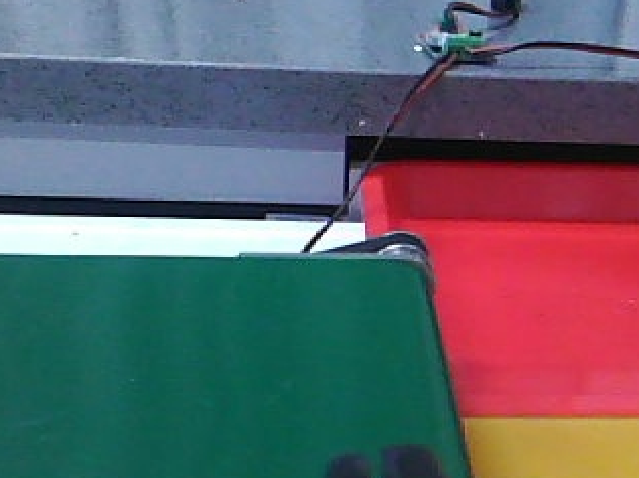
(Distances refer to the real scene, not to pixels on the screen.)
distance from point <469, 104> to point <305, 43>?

approximately 0.110 m

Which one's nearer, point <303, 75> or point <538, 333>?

point <538, 333>

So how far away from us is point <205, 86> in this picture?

approximately 0.559 m

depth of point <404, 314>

approximately 0.365 m

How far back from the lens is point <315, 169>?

approximately 0.595 m

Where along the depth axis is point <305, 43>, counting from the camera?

approximately 0.600 m

